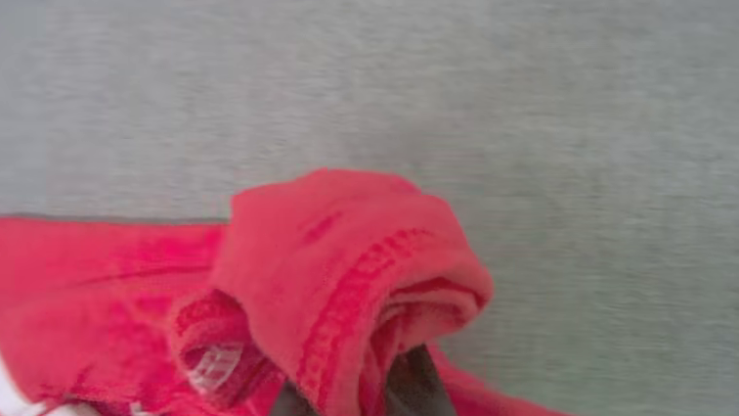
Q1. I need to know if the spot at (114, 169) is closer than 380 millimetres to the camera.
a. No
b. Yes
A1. b

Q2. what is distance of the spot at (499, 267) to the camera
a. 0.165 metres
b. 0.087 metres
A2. a

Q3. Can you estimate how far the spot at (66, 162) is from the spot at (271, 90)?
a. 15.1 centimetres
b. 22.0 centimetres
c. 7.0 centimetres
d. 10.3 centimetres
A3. d

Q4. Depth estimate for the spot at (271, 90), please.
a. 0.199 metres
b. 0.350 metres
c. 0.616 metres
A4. a

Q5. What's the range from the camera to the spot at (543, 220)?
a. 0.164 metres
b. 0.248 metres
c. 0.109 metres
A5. a

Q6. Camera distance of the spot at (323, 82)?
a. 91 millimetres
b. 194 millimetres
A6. b

